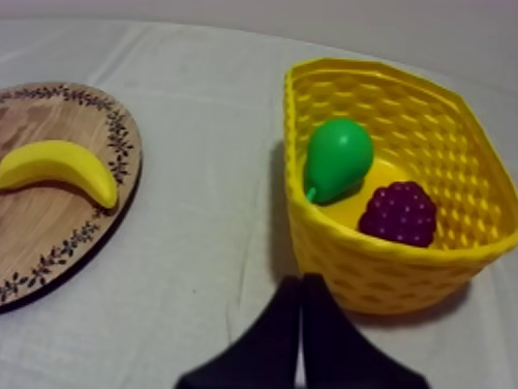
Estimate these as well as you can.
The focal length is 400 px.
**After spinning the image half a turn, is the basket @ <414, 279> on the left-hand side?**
yes

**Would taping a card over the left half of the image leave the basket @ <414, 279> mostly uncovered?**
yes

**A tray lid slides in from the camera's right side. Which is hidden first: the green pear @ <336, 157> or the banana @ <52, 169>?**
the green pear

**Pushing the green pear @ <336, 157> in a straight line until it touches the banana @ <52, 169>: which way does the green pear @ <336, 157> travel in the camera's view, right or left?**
left

